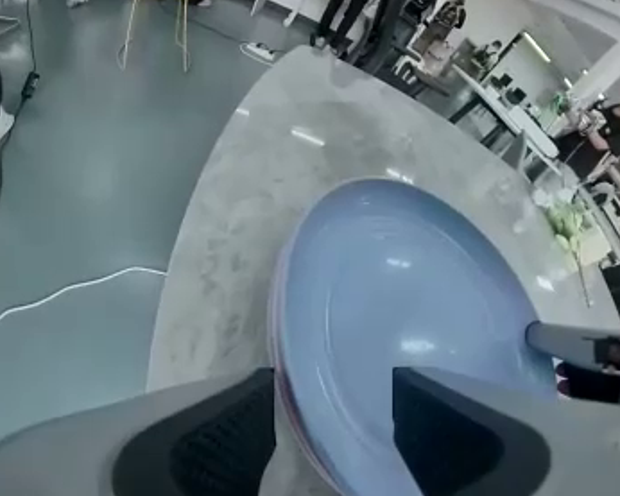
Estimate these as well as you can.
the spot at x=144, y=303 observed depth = 0.796 m
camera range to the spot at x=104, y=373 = 0.662 m
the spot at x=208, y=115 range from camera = 1.314 m
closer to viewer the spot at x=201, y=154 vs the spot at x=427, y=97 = The spot at x=201, y=154
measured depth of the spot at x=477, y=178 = 0.441 m
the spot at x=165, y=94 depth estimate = 1.262 m
